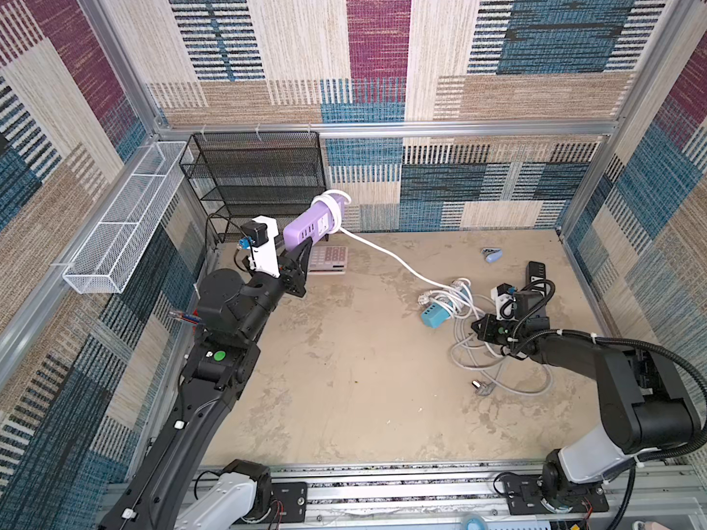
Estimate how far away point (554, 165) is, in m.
1.08
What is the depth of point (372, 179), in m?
1.11
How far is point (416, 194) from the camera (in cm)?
116.2
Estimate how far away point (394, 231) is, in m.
1.27
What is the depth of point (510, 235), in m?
1.23
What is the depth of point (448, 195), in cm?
116.3
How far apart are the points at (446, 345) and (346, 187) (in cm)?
55.5
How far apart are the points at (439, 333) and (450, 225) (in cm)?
42.1
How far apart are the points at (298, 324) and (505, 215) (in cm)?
75.5
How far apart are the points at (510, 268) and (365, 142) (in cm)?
57.6
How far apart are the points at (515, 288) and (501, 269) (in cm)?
27.5
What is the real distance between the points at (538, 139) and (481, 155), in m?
0.15
